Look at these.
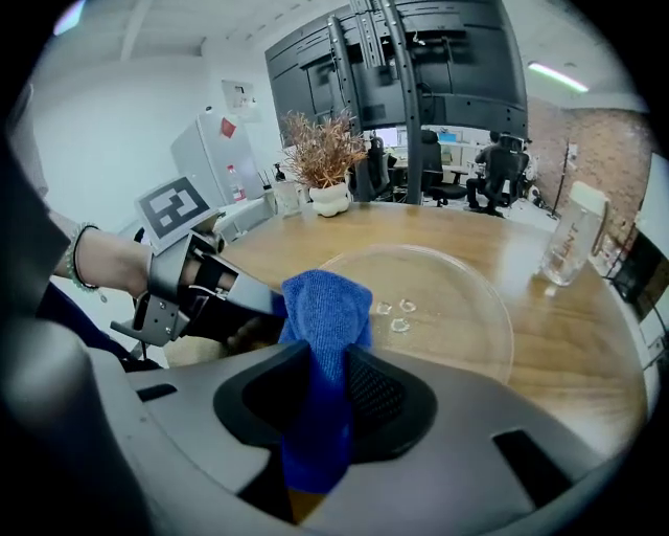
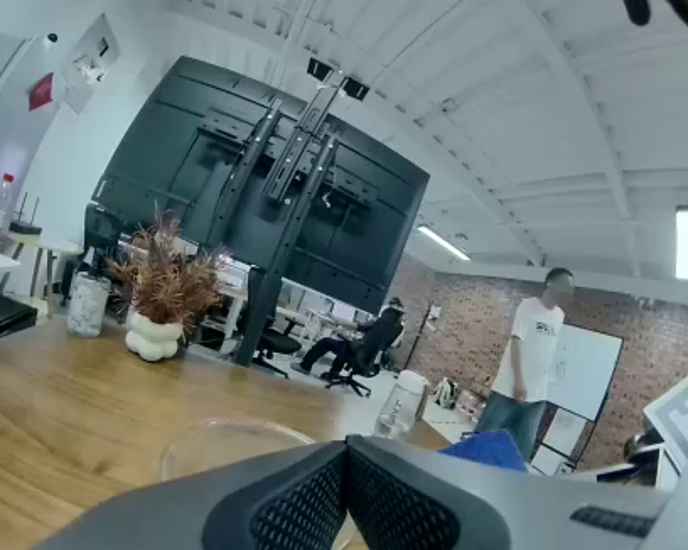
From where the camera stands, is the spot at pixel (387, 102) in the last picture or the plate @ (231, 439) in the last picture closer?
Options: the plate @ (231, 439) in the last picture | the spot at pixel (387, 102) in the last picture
the plate @ (231, 439) in the last picture
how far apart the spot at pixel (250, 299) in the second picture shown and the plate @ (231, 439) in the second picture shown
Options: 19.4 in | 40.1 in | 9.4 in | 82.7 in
82.7 in
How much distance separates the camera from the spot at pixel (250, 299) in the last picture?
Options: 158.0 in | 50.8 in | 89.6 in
89.6 in
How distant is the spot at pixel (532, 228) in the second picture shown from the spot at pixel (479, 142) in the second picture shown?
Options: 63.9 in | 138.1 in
63.9 in
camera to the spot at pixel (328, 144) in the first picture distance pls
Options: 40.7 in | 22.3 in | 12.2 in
12.2 in
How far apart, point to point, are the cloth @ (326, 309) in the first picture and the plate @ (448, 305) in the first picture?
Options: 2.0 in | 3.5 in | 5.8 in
5.8 in
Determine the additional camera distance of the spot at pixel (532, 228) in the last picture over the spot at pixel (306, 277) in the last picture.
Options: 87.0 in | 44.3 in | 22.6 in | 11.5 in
87.0 in
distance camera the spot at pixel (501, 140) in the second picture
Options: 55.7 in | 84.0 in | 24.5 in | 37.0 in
84.0 in
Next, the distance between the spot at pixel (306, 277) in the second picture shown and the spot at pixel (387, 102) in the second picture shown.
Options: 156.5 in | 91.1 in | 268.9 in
91.1 in
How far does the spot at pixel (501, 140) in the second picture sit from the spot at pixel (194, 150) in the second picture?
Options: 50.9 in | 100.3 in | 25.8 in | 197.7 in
100.3 in
